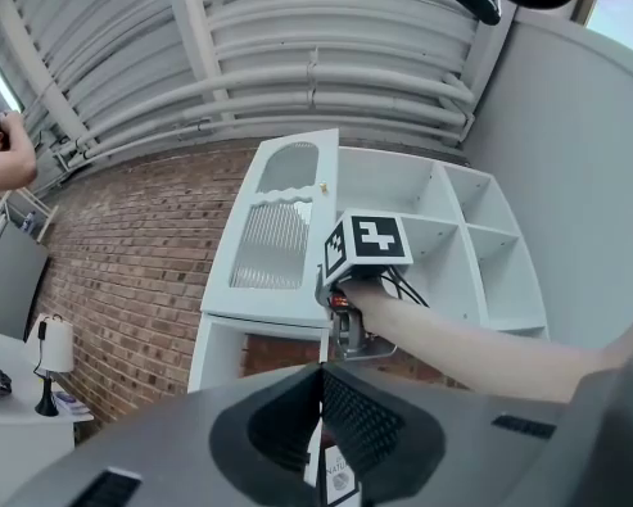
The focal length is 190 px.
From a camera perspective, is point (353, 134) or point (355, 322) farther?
point (353, 134)

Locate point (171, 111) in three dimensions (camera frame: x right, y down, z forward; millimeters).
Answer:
(-1099, -1111, 1099)

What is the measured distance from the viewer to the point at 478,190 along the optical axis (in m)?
0.707

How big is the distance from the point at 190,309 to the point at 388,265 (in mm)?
828

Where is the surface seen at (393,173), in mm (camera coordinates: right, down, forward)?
(317, -333, 747)

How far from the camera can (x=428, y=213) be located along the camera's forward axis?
0.717 meters

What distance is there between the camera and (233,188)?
3.401 feet

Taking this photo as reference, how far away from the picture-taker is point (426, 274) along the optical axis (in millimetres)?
686

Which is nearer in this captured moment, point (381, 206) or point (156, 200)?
point (381, 206)

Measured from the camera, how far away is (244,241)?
488 millimetres

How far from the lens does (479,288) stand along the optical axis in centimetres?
42.1

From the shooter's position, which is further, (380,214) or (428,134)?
(428,134)

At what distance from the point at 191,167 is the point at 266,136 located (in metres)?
0.576

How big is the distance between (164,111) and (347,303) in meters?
1.883

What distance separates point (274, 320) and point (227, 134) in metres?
1.520

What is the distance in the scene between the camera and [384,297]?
0.209 metres

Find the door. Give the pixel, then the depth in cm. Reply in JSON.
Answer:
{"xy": [277, 245], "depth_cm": 48.1}

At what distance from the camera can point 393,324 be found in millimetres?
189
